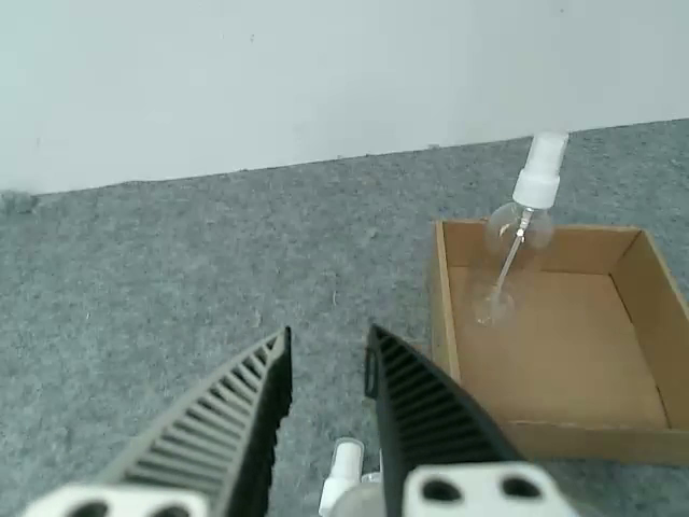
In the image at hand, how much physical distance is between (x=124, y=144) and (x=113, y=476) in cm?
39.7

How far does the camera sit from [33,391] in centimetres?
30.9

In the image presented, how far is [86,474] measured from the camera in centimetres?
27.7

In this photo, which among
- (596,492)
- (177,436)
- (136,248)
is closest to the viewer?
(177,436)

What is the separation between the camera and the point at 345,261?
1.204ft

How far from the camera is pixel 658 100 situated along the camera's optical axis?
476 millimetres

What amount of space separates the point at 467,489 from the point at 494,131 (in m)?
0.45

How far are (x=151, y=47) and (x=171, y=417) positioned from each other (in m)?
0.35

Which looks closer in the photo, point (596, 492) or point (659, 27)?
point (596, 492)

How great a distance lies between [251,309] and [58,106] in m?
0.23

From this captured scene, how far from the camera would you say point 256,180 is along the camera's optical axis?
1.413ft

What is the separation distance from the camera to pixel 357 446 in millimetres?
277

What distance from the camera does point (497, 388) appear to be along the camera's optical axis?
0.30 m

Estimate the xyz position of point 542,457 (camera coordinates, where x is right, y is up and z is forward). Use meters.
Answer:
(0.110, -0.107, 0.269)

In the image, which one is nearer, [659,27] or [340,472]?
[340,472]

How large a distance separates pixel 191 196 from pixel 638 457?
368 millimetres

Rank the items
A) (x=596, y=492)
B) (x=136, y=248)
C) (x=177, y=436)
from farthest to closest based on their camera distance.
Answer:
(x=136, y=248), (x=596, y=492), (x=177, y=436)

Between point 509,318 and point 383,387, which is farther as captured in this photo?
point 509,318

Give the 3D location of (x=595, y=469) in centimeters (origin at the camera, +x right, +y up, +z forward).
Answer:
(14.0, -11.4, 27.0)

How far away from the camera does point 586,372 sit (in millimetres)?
306

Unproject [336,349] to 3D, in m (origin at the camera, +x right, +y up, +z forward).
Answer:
(-0.005, -0.057, 0.320)

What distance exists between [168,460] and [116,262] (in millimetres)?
327

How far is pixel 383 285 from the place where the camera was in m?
0.35
